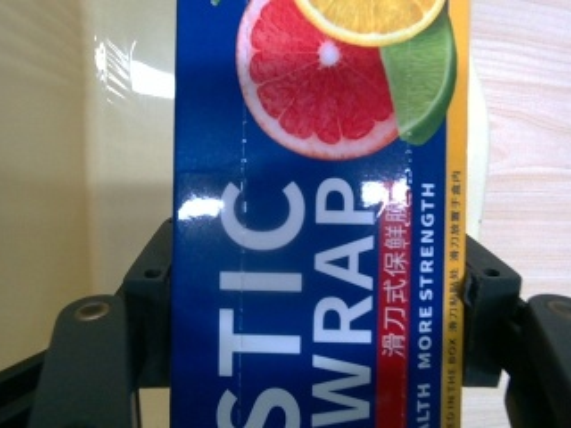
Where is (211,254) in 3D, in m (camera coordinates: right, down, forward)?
(-0.014, 0.007, 0.070)

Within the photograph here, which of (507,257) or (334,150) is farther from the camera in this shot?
(507,257)

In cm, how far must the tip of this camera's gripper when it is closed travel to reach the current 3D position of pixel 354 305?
4.4

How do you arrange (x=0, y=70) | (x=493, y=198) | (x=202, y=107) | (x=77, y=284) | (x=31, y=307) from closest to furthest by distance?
(x=202, y=107), (x=0, y=70), (x=31, y=307), (x=77, y=284), (x=493, y=198)

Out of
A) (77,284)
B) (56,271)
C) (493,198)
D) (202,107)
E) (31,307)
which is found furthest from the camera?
(493,198)

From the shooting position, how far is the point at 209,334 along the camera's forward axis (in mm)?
70

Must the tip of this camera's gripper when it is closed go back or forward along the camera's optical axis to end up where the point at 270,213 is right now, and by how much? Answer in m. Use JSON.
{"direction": "back", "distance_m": 0.043}

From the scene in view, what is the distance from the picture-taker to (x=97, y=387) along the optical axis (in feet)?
0.164

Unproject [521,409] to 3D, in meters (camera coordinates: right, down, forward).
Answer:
(0.041, 0.034, 0.069)

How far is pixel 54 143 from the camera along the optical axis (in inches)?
7.29

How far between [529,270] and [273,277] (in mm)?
319

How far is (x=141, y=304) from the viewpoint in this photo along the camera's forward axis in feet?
0.238

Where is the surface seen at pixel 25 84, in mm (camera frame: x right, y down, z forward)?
(-109, -54, 156)

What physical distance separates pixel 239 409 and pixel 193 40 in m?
0.068

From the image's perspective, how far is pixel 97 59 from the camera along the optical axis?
21.9cm

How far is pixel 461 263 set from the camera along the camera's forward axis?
0.074 m

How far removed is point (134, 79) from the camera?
0.226m

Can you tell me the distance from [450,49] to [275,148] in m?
0.037

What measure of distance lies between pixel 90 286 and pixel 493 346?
234 millimetres

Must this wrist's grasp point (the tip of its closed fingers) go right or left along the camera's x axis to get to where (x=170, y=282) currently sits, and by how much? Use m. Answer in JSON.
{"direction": "left", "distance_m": 0.026}

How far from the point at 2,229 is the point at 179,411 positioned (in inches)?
4.58

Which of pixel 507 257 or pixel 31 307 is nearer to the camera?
pixel 31 307

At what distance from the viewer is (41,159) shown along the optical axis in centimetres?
17.3

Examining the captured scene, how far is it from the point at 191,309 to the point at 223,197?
0.022 m

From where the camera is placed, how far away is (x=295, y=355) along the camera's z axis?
7.1 cm

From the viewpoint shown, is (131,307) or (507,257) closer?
(131,307)

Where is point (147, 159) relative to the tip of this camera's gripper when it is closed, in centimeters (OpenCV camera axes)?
(-8.9, -4.1, 12.2)
